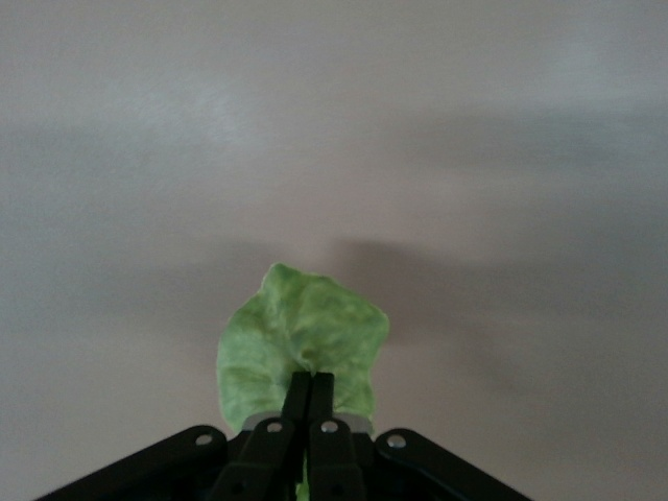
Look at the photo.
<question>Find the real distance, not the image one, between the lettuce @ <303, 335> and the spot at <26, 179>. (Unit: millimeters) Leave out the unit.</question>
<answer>242</answer>
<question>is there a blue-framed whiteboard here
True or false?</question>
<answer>false</answer>
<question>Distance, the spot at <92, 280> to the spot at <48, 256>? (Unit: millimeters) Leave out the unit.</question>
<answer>35</answer>
